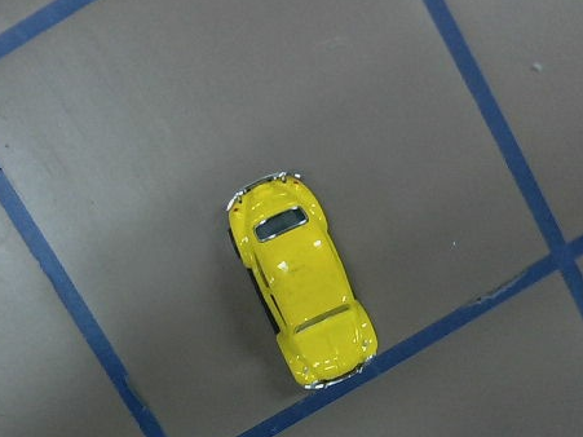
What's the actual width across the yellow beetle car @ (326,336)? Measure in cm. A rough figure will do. 4 cm
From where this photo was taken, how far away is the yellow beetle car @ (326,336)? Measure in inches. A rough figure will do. 12 in
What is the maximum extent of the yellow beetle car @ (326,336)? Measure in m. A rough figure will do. 0.11 m
